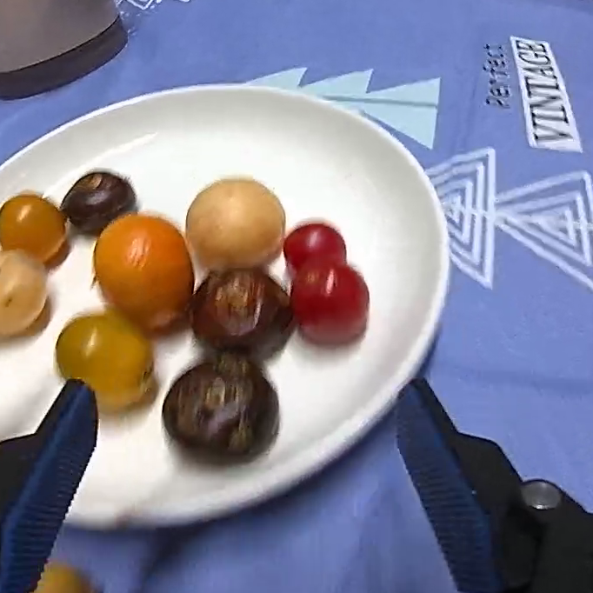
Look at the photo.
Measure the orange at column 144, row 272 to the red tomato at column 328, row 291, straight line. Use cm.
roughly 7.0 centimeters

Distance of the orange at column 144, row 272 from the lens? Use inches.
The depth is 8.0 inches.

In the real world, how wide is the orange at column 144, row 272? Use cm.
3.8 centimeters, roughly.

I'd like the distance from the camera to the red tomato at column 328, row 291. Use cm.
Close to 19.5 centimeters.

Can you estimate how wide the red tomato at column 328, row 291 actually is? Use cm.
2.9 centimeters or so.

